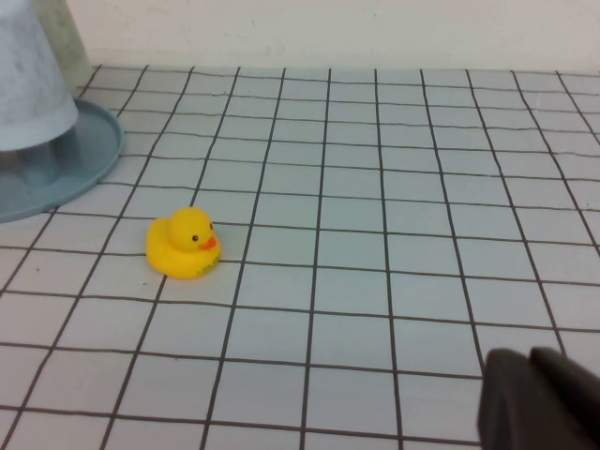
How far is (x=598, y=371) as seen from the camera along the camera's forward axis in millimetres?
301

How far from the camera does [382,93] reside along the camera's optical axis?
520 mm

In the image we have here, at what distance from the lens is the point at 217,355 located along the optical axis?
301mm

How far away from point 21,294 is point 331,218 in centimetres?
19.7

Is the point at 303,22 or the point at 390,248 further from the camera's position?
the point at 303,22

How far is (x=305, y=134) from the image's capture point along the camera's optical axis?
46.5cm

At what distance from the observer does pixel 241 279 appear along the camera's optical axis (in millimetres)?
342

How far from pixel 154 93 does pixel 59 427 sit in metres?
0.322

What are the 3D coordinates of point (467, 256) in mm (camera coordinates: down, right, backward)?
(16, 112, -363)

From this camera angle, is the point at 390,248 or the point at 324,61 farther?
the point at 324,61

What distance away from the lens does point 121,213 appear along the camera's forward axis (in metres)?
0.385

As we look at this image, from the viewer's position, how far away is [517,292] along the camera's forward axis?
341 millimetres

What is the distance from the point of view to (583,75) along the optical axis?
1.820ft

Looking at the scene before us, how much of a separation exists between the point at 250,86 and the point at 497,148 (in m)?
0.223

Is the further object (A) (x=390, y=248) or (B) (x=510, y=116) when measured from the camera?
(B) (x=510, y=116)

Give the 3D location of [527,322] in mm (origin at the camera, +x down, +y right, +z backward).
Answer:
(51, 133, -324)

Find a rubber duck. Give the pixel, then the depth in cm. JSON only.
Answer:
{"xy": [182, 243], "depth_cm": 32.7}

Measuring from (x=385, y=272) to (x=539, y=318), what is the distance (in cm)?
9.0
